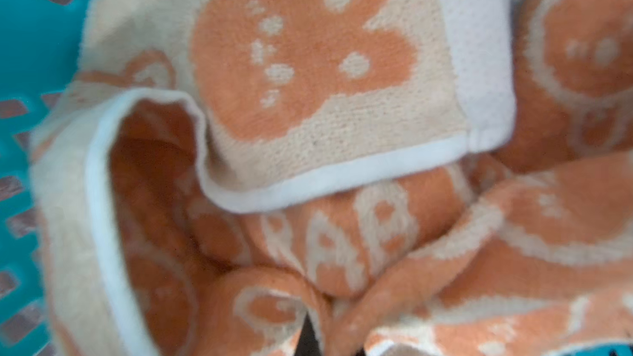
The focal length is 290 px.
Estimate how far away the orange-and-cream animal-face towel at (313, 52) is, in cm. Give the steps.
True size ≈ 13.3 cm
Edges: (82, 52), (510, 52)
Apparent size = 510 - 82 = 428 px
Depth = focal length × true size / apparent size = 290 × 13.3 / 428 = 9.0 cm
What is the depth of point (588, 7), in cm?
7.8
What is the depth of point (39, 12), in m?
0.091
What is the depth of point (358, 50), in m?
0.081
